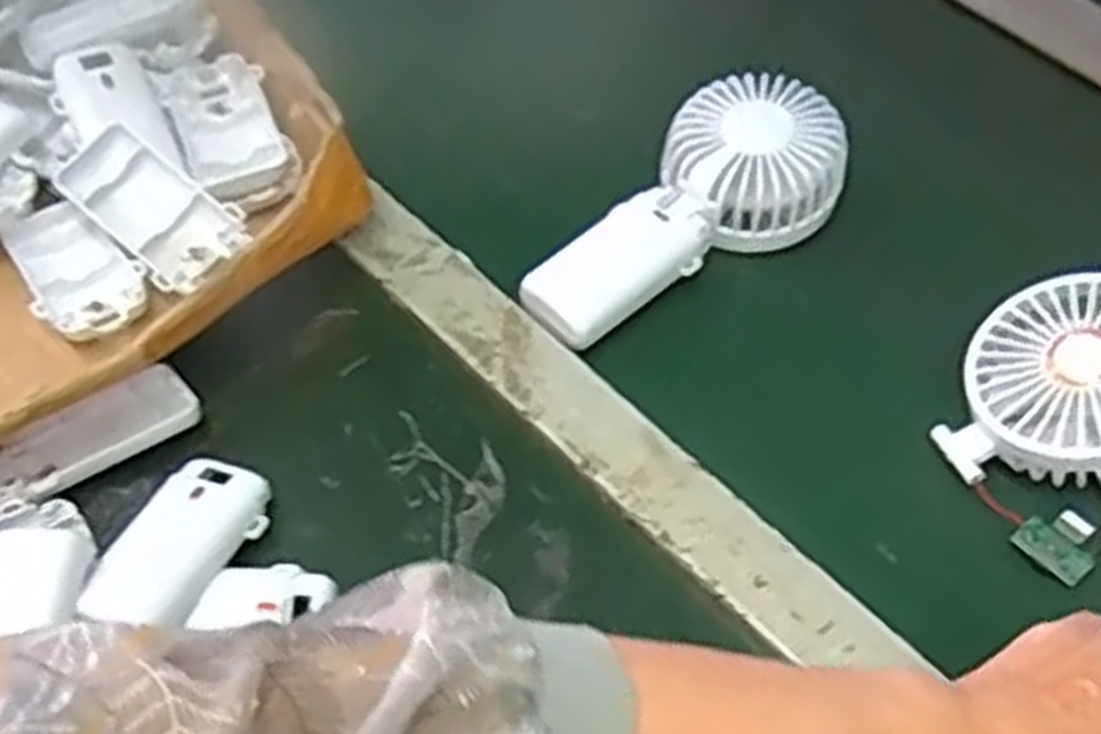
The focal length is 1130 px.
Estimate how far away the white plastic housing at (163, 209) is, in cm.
53.3
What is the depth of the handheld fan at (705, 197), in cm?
54.8
